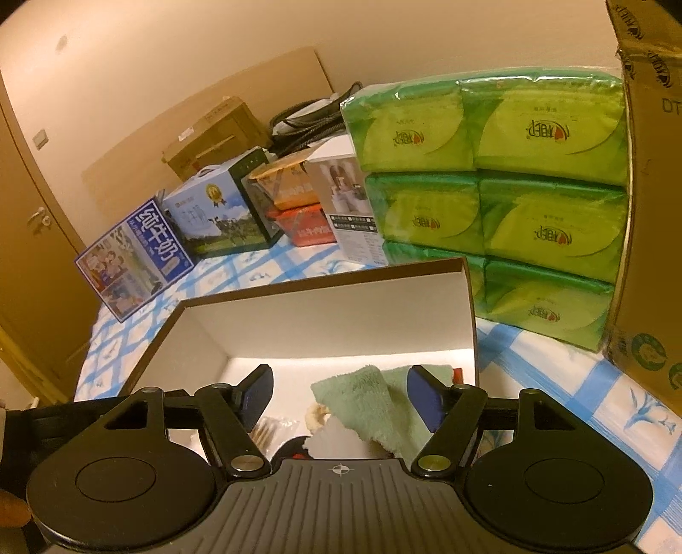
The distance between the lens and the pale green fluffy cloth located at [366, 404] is 8.6 inches.
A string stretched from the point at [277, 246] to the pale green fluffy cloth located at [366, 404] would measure 20.9 inches.
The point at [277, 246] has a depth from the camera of 27.2 inches.
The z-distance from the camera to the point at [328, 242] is 23.7 inches.
